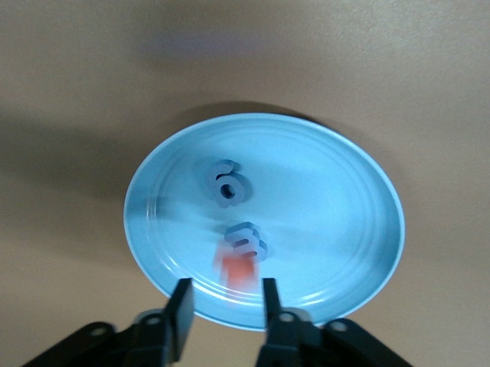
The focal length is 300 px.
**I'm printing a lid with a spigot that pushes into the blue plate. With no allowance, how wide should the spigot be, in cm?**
About 19 cm

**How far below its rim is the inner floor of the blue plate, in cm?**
About 2 cm

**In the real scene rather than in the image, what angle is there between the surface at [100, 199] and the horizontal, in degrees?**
About 0 degrees

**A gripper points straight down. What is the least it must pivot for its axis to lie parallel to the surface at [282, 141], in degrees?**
About 78 degrees

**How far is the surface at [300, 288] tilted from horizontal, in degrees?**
About 10 degrees

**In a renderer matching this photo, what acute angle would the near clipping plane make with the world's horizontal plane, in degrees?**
About 31 degrees

